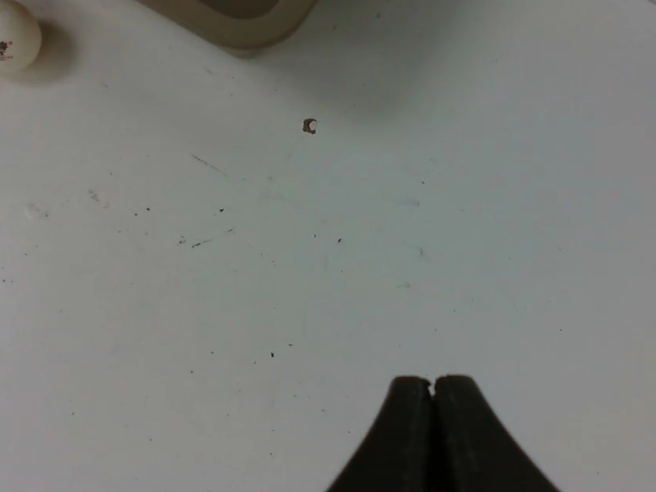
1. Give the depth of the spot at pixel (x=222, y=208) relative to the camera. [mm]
Around 419mm
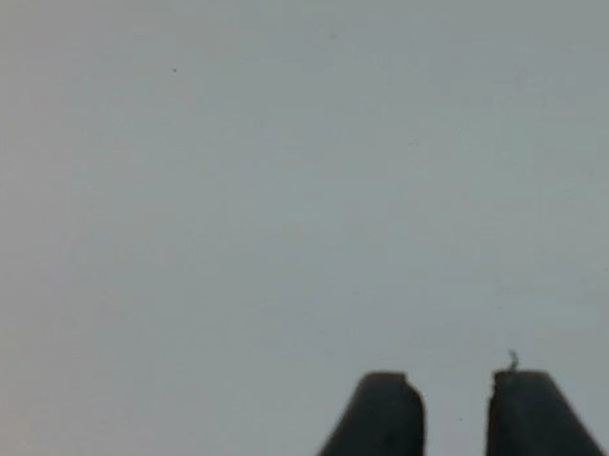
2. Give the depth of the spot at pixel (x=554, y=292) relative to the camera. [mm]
Around 312mm
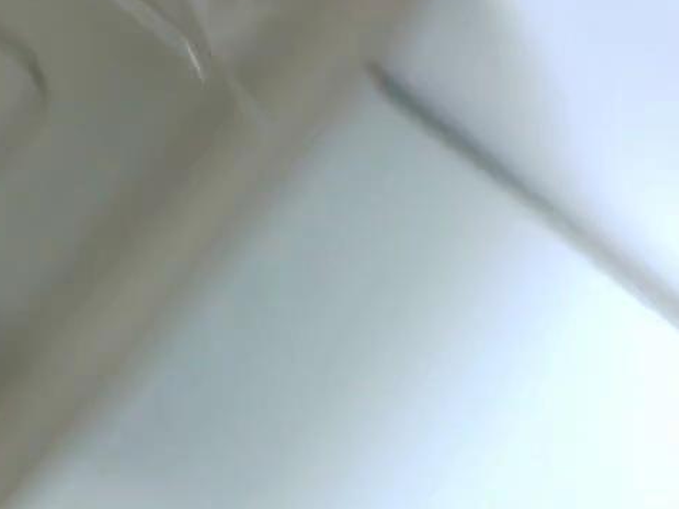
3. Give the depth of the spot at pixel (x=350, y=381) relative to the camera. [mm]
Around 364mm
